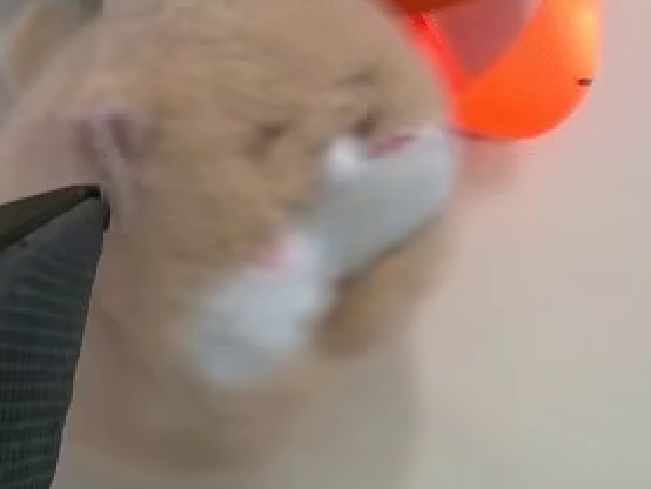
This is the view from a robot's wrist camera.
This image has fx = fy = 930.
How distant is point (301, 149) from point (323, 5) in centimetres? Answer in a sentence.
Point (301, 149) lies at a distance from point (323, 5) of about 2.5 cm.
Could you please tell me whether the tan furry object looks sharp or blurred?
Blurred
Judging from the image, how far is the plush @ (226, 161) from point (163, 5) in centimetres? Answer in a sentence.
distance from the plush @ (226, 161) to point (163, 5) is roughly 2.9 cm
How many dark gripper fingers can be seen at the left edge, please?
One
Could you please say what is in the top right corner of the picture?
It is a bright orange, shiny curved object, only partly in view.
